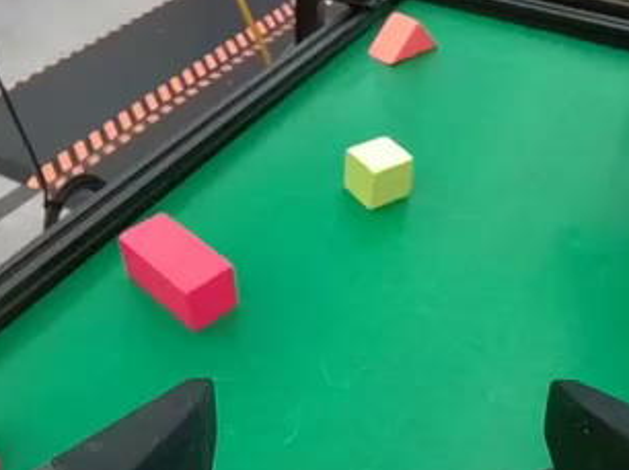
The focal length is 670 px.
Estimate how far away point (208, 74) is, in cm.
223.6
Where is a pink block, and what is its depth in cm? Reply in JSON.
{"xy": [177, 265], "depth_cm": 34.2}
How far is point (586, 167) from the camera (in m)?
0.45
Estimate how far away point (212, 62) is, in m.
2.29
